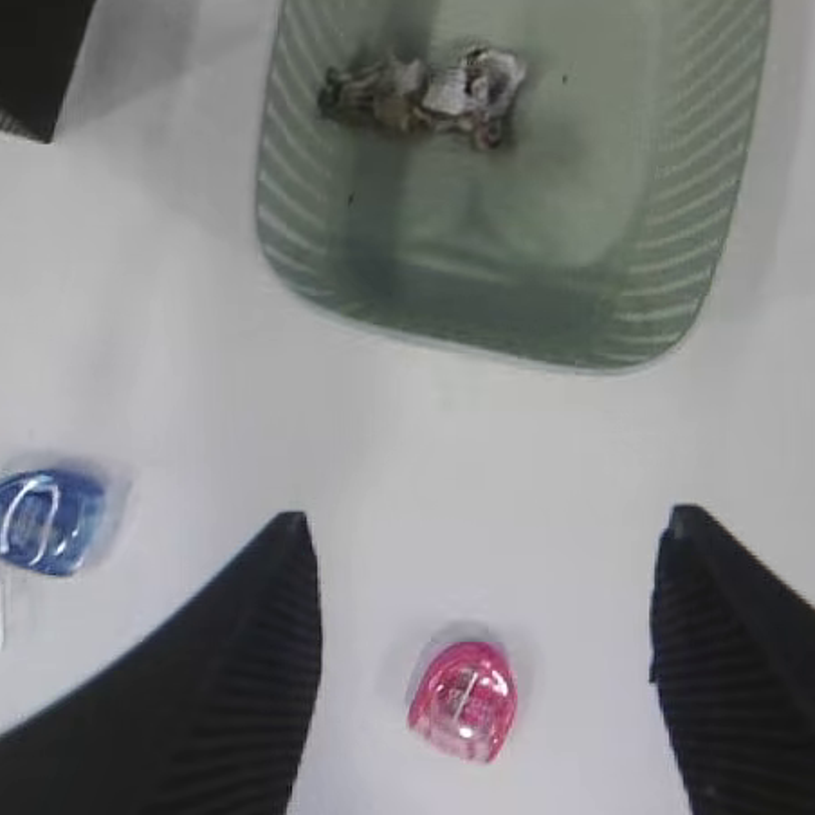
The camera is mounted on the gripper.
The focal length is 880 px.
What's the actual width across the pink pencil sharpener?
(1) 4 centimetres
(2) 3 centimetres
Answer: (1)
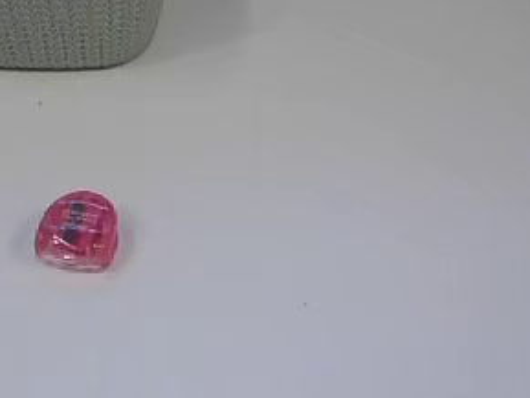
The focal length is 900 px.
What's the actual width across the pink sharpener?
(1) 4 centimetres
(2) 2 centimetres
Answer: (1)
